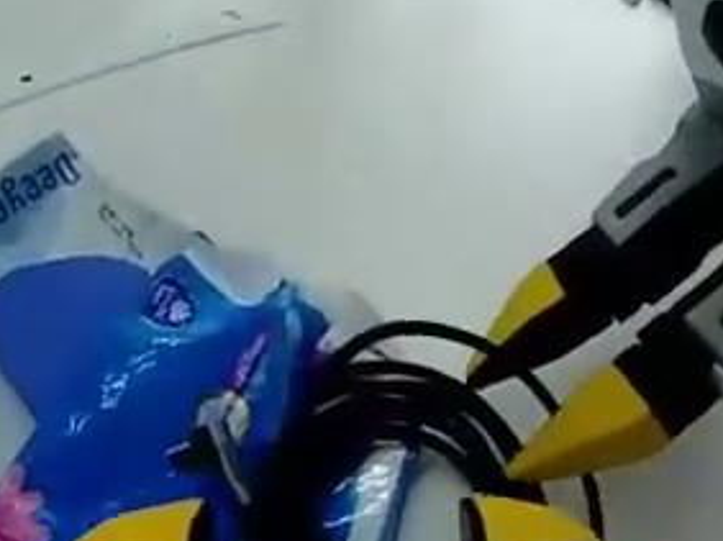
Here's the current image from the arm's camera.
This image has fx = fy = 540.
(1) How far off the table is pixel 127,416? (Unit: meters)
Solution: Its height is 0.036 m.
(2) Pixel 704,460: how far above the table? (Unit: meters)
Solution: It's 0.000 m up.
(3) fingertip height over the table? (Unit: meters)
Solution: The tips are 0.050 m up.
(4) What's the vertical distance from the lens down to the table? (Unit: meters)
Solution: The camera is at 0.173 m.
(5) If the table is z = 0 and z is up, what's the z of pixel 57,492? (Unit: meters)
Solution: It's 0.029 m up.
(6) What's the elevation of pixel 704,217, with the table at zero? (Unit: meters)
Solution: It's 0.100 m up.
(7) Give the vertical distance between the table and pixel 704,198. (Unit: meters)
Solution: It's 0.106 m up.
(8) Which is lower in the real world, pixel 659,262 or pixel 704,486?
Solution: Pixel 704,486 is lower.
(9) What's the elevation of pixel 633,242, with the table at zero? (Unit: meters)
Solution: It's 0.084 m up.
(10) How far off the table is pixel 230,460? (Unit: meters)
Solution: Its height is 0.045 m.
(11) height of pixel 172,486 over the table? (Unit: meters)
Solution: Its height is 0.039 m.
